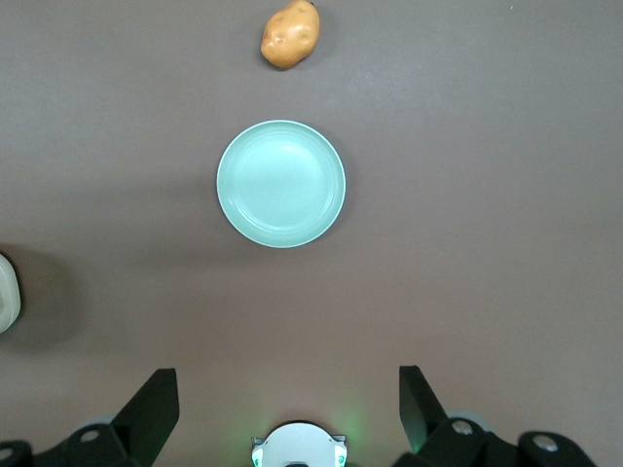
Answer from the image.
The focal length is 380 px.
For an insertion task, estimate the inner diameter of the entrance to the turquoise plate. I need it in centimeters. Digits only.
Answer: 18.3
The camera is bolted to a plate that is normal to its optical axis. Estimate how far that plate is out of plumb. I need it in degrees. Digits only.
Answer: 74
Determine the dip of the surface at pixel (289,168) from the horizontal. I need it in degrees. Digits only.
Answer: 0
